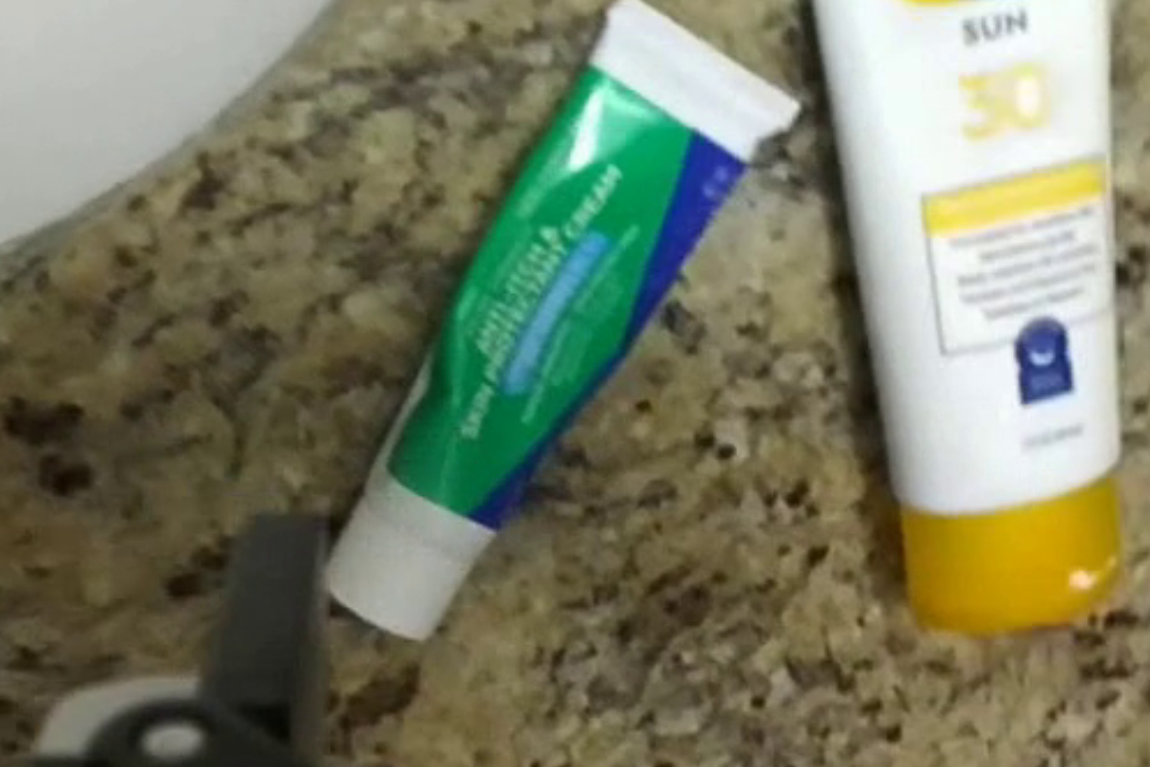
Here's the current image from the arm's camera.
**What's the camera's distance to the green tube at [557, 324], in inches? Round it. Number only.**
12

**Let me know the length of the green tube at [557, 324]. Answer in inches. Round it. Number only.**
5

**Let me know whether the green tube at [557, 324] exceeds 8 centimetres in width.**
no

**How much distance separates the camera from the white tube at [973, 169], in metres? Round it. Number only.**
0.29

